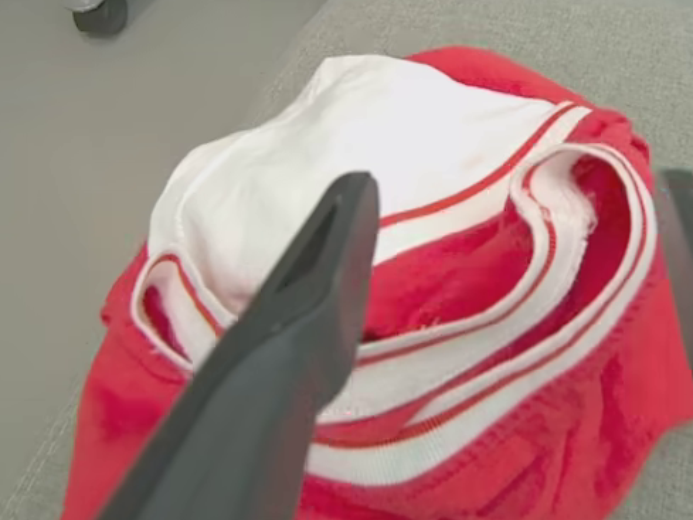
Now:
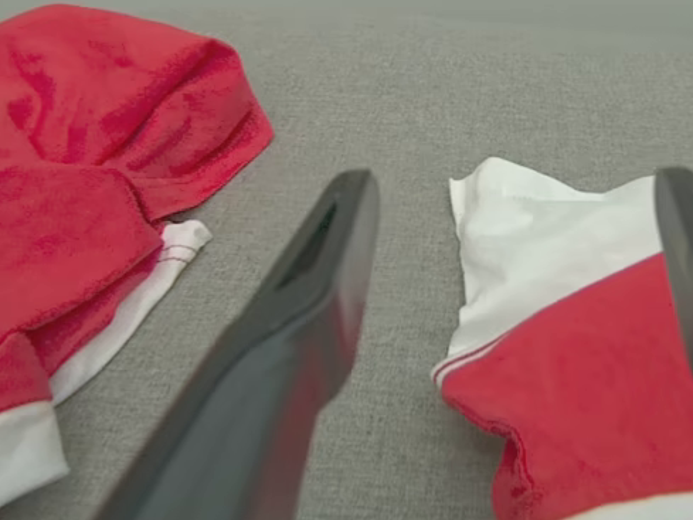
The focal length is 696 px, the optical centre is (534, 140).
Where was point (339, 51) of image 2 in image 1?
[684, 91]
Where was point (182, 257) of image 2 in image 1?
hidden
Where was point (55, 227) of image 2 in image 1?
hidden
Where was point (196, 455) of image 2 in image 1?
on the gripper
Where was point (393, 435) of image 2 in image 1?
out of view
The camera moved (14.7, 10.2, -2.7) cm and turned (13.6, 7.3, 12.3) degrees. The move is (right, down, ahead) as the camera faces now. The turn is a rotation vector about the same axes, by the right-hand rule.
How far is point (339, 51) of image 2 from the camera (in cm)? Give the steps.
In image 1: (684, 91)
Lens distortion: small
With the camera's turn undone = (684, 91) rotated by (-13.6, -7.3, -12.3) degrees = (598, 234)
Parallax in x = 598 − 339 = 259 px
Pixels from centre = 598 − 534 = 64 px
Depth = (focal length × move right − pixels from centre × move ahead) / parallax = (696 × 14.7 − 64 × (-2.7)) / 259 = (10231.2 − (-172.8)) / 259 = 10404 / 259 = 40.2 cm
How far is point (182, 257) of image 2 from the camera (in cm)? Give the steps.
In image 1: hidden, so can't triangulate
Estimated depth ≈ 25.2 cm
